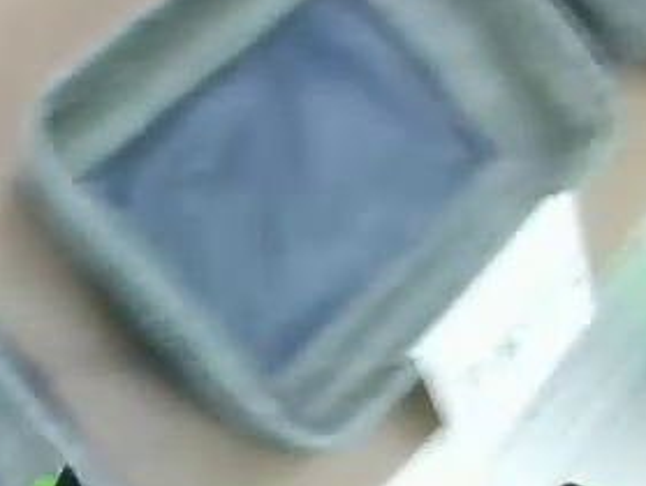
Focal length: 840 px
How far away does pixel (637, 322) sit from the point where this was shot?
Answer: 72.2cm
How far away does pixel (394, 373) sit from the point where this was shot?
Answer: 42.9cm
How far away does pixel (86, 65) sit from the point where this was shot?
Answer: 37.7cm
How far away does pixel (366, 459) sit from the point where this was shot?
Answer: 48.4cm
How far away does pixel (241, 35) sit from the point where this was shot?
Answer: 50.4cm
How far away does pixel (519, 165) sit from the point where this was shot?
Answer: 54.0cm
